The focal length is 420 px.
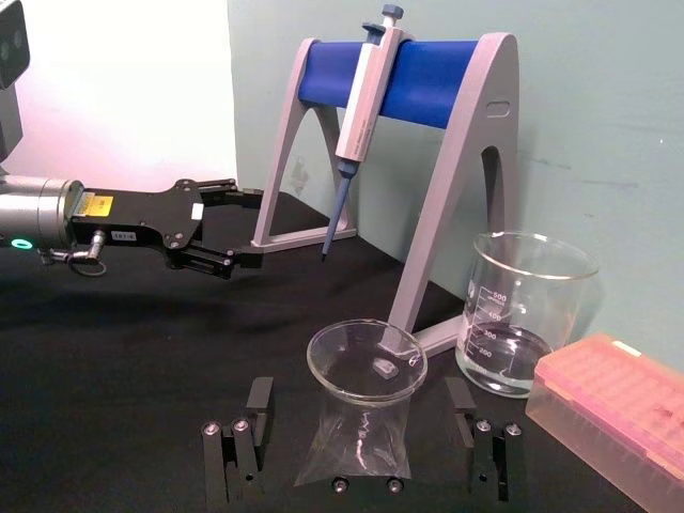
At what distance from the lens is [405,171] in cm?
54.6

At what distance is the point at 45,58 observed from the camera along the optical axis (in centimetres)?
83.0

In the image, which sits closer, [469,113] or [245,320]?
[469,113]

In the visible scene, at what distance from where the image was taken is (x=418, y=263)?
344 mm

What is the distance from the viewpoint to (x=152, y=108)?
3.119 feet

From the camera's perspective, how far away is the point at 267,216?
0.555 meters

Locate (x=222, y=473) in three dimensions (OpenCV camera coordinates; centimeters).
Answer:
(-3.4, 6.4, 12.2)

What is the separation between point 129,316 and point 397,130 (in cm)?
38.5

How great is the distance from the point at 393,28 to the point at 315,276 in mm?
288

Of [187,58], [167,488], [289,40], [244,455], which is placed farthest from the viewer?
[187,58]

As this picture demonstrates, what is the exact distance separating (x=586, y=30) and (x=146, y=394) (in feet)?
1.475

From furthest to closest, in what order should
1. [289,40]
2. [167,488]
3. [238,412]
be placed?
[289,40] → [238,412] → [167,488]

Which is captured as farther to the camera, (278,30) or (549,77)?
(278,30)

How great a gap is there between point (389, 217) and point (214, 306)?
10.67 inches

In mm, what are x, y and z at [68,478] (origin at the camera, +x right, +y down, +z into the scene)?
(-169, 139, 260)

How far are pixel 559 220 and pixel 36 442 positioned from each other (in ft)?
1.459

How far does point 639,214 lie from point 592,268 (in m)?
0.061

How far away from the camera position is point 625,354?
322 mm

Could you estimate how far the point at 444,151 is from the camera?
325 mm

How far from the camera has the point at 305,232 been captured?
0.628m

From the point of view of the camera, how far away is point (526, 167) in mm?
397

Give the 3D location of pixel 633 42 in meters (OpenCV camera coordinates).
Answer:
(0.215, -0.157, 0.305)

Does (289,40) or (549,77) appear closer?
(549,77)
